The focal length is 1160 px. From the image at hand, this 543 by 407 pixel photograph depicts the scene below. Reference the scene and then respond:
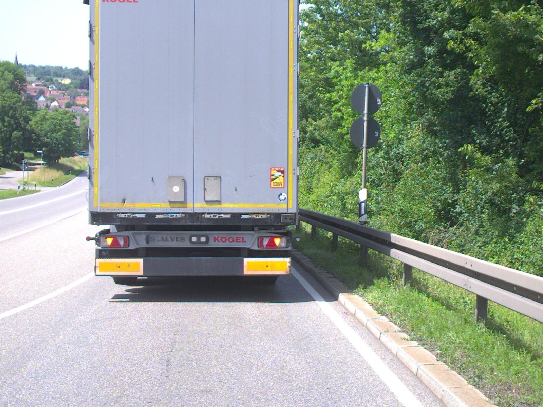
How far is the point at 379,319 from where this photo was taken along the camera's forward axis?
12.1m

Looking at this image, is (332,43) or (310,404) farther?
(332,43)

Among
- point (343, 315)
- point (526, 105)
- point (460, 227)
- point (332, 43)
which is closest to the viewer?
point (343, 315)

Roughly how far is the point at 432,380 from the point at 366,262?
33.2 ft

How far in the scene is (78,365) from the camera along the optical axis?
9.57 m

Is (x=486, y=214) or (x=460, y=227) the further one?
(x=460, y=227)

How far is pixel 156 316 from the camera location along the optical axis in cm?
1362

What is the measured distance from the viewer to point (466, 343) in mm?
9783

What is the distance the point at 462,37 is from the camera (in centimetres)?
2052

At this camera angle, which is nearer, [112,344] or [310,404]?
[310,404]

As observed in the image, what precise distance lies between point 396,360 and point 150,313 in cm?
453

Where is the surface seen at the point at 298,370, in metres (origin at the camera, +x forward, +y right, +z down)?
(9.35, 0.21, 1.34)

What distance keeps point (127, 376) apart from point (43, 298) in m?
6.03

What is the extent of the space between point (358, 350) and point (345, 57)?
2825cm

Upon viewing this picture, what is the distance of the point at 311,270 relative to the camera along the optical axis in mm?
19465

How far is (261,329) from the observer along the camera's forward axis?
39.1ft

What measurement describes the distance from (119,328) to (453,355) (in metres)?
4.03

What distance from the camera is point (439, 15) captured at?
20.8 metres

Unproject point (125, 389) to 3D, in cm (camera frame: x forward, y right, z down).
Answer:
(837, -106, 133)

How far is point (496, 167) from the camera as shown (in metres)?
19.2

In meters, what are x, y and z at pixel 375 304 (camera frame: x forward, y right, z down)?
(13.50, 1.20, 1.16)

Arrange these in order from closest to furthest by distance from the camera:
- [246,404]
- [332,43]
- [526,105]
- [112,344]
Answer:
[246,404] → [112,344] → [526,105] → [332,43]

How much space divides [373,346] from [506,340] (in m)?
1.23
